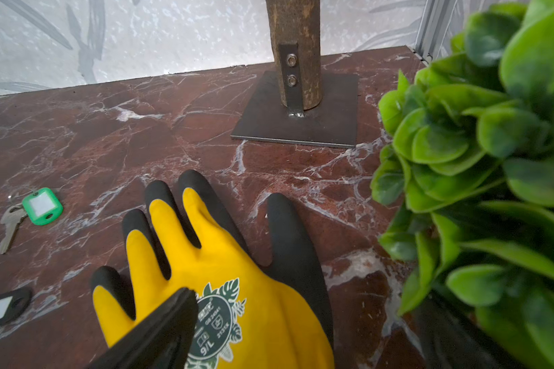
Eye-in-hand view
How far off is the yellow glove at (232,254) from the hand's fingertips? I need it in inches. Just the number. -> 2.7
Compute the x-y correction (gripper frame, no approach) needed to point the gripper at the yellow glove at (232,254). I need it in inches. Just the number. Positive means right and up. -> -1.8, -0.9
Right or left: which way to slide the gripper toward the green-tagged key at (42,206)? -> left
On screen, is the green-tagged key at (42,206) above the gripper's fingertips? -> yes
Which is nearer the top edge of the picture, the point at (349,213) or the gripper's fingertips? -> the point at (349,213)
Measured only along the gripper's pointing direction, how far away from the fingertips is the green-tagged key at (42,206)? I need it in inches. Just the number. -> 4.5
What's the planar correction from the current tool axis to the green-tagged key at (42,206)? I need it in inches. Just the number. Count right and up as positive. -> -9.8, -1.6
